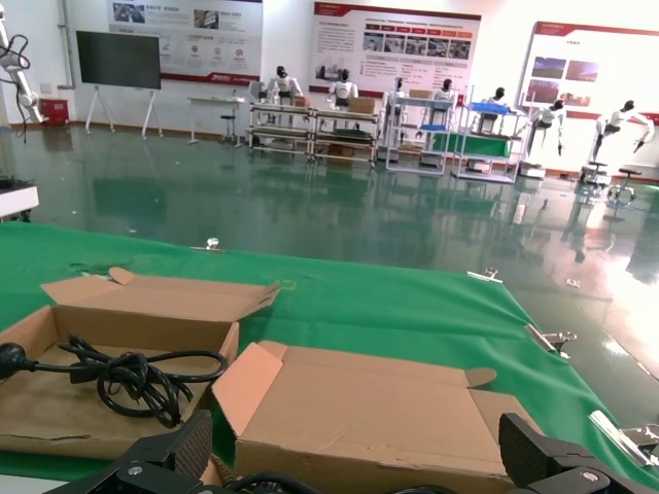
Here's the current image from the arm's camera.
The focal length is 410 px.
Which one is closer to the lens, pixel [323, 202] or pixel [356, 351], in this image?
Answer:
Pixel [356, 351].
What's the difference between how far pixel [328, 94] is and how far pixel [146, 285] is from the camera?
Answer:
5.312 m.
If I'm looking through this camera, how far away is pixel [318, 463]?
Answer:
0.319 m.
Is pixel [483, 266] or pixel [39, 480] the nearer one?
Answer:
Pixel [39, 480].
